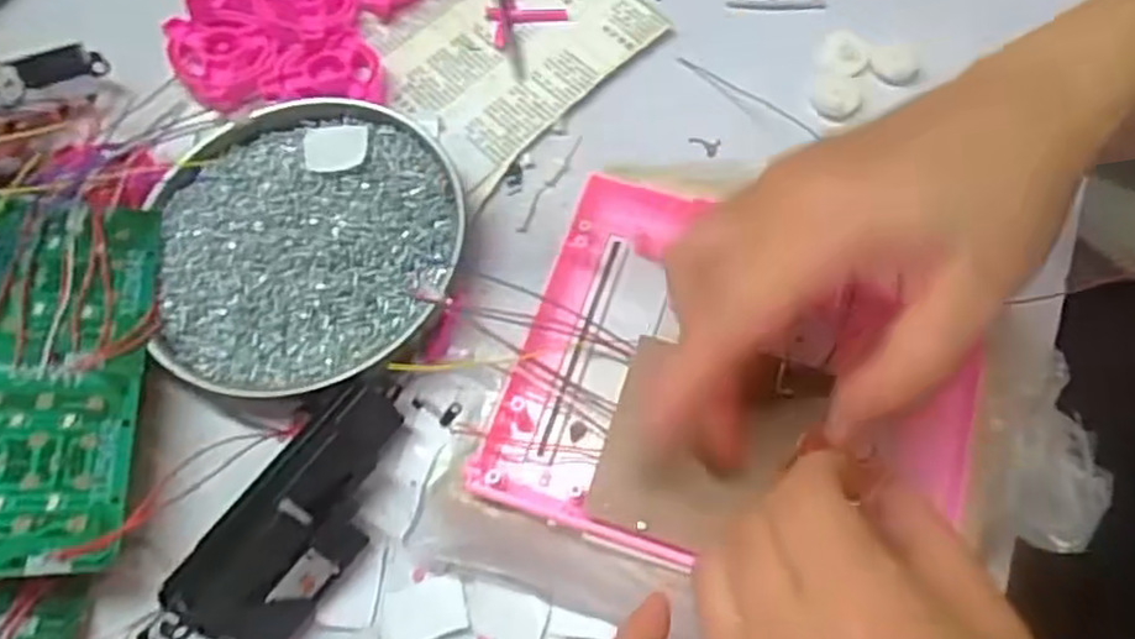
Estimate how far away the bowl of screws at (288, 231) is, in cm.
36.0
